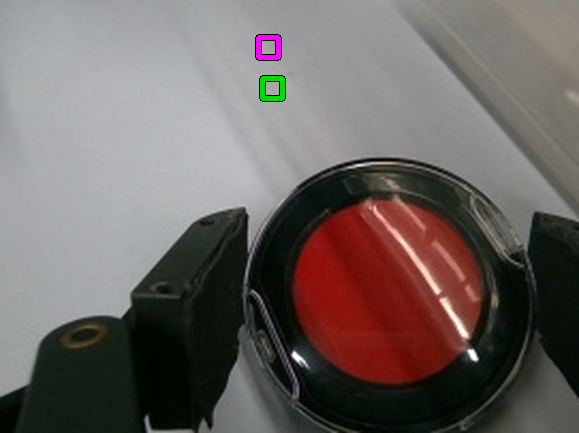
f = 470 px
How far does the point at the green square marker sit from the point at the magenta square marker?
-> 16mm
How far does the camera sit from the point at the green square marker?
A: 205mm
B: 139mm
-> B
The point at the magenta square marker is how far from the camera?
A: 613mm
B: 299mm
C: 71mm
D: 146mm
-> D
